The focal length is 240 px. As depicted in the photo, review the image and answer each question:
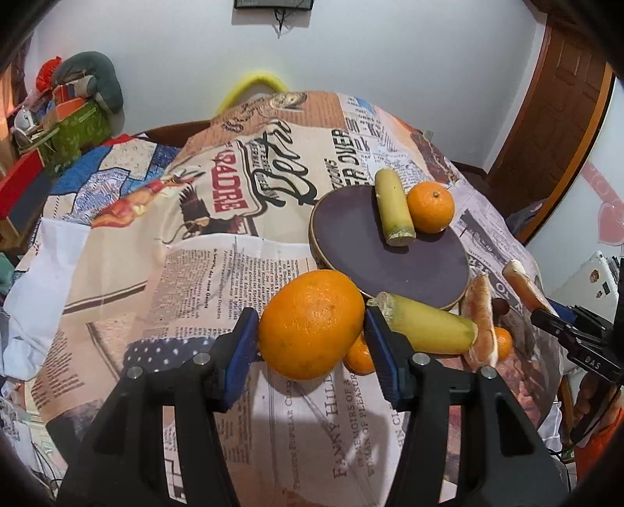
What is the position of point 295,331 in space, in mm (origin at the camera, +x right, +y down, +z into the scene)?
(-7, 34, 98)

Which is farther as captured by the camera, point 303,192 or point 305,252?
point 303,192

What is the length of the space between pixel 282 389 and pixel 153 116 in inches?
63.40

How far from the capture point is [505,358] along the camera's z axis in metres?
0.160

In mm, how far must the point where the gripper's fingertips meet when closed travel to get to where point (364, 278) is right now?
103

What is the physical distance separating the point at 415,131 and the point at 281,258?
0.603 m

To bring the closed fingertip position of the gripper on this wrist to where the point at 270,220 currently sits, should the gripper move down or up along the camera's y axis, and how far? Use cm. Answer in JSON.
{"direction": "up", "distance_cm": 6.7}

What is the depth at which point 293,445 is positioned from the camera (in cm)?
12.0

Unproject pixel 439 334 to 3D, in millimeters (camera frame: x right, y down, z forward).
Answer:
(95, 63, 155)

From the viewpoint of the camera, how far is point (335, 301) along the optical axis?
4.18 inches

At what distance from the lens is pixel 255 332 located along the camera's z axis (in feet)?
0.343

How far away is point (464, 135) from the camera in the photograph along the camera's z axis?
1568 mm

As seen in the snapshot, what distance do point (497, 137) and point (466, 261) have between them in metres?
2.322

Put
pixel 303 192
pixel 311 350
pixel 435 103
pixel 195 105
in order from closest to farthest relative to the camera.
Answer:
pixel 311 350, pixel 303 192, pixel 195 105, pixel 435 103

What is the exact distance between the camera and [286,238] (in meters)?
0.243

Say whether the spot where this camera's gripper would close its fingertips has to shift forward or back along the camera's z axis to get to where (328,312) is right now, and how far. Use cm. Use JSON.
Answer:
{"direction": "back", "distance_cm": 2.8}

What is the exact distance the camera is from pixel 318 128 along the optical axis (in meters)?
0.458

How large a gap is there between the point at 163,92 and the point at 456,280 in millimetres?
1586

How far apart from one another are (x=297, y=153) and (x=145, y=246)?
0.291 metres

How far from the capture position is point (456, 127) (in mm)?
1507

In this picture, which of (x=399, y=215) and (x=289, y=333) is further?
(x=399, y=215)

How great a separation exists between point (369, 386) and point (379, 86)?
63.44 inches

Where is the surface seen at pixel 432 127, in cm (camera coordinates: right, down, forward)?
(91.6, -95.4, 150.1)

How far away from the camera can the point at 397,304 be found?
152 millimetres

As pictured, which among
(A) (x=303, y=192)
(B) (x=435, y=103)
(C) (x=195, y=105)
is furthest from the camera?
(B) (x=435, y=103)

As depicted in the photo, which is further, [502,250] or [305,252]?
[502,250]

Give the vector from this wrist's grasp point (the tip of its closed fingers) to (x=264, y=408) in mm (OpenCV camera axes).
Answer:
(-33, 71, 4)
